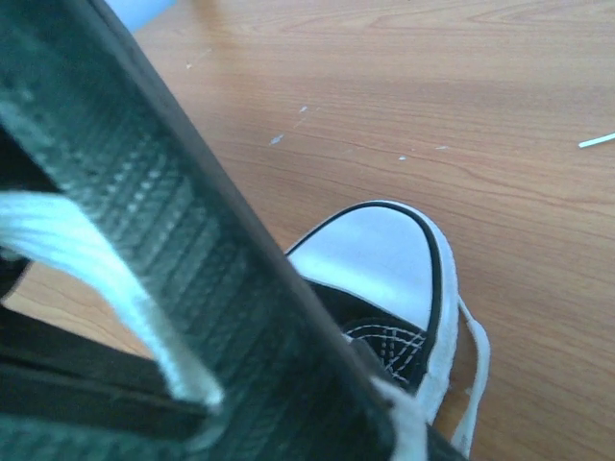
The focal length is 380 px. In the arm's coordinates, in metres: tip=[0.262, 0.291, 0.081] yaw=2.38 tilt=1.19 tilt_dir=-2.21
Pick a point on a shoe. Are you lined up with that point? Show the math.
Shoe: pixel (377, 263)
Spot straight below the gripper: (364, 432)
Offset right in the picture ≈ 0.017 m
Offset up in the picture ≈ 0.048 m
Picture right, in the arm's axes = (cos(yaw), sin(yaw)) = (cos(2.38), sin(2.38)) = (-0.724, 0.690)
Picture up, in the arm's axes = (-sin(yaw), cos(yaw)) = (-0.690, -0.724)
Move = offset right × picture right + offset up × picture up = 0.017 × (-0.724, 0.690) + 0.048 × (-0.690, -0.724) = (-0.045, -0.023) m
Target = tip + move = (0.262, 0.291) + (-0.045, -0.023) = (0.217, 0.268) m
Length of the move = √((-0.045)² + (-0.023)²) = 0.051 m
Lined up (within 0.02 m)? 0.051 ≥ 0.02, so no
